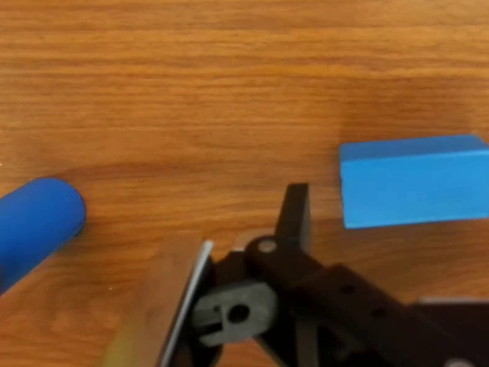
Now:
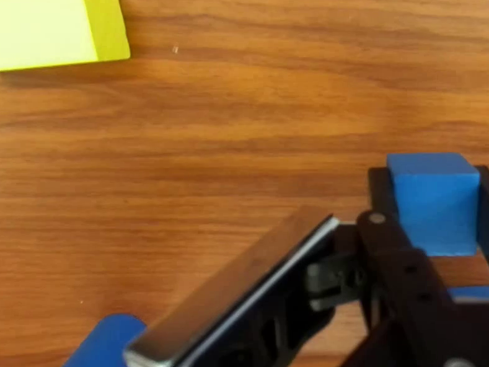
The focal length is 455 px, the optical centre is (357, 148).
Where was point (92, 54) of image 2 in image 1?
out of view
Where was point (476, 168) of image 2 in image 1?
moved
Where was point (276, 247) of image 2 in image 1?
on the gripper
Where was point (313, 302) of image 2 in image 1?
on the gripper
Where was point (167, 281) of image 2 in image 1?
[98, 138]
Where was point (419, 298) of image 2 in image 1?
on the gripper
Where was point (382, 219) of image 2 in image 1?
on the gripper
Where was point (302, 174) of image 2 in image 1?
[247, 1]
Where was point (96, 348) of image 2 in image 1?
[12, 204]
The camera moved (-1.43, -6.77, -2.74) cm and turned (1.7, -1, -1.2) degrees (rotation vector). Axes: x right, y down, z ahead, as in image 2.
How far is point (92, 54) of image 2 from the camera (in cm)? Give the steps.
Same point in image 1: out of view, so can't triangulate
Estimated depth ≈ 17.1 cm
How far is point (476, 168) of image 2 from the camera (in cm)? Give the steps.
Same point in image 1: it moved, so can't triangulate
Estimated depth ≈ 16.3 cm
